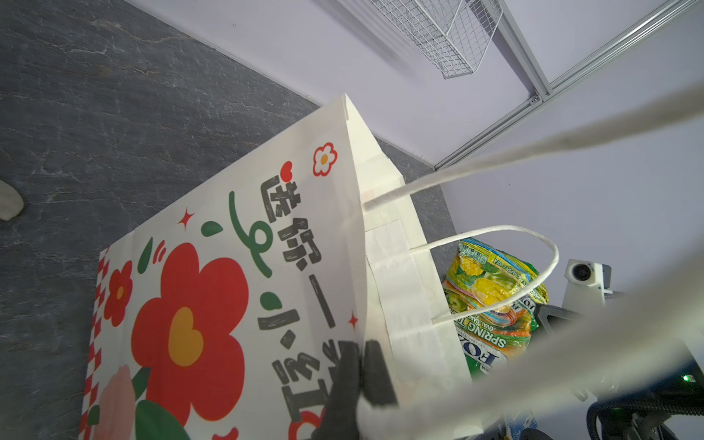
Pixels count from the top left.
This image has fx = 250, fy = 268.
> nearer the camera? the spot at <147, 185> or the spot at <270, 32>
the spot at <147, 185>
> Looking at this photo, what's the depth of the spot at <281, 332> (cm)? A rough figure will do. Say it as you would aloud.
twelve centimetres
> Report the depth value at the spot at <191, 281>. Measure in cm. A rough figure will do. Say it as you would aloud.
sixteen centimetres
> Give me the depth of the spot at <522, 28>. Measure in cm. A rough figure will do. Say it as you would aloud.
fifty-eight centimetres
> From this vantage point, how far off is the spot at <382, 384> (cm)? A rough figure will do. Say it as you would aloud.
seven centimetres
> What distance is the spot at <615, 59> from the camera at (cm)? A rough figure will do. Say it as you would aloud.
sixty-seven centimetres
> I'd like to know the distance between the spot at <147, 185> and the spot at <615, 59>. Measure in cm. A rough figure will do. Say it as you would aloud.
one hundred nine centimetres
